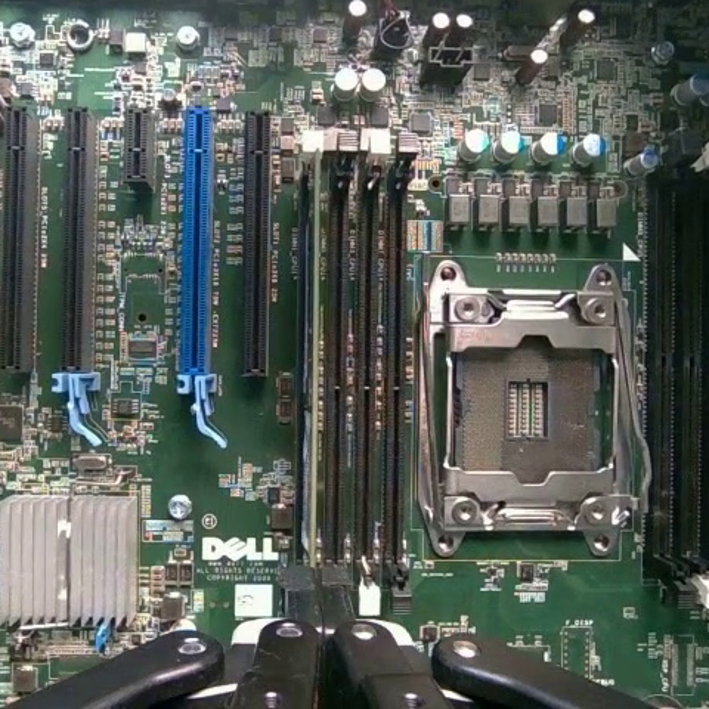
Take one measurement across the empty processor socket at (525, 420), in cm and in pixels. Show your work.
Actual size: about 8.4 cm
Endpoints: (525, 291), (525, 531)
Size in pixels = 531 - 291 = 240 px
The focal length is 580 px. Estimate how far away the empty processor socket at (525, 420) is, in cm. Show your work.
Depth = focal length * actual size / size in pixels = 580 * 8.4 / 240 = 20.3 cm
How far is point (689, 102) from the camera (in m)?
0.210
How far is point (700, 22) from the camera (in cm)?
21.3
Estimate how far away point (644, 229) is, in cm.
21.1
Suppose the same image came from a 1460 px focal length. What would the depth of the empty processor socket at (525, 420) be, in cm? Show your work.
Depth = focal length * actual size / size in pixels = 1460 * 8.4 / 240 = 51.1 cm
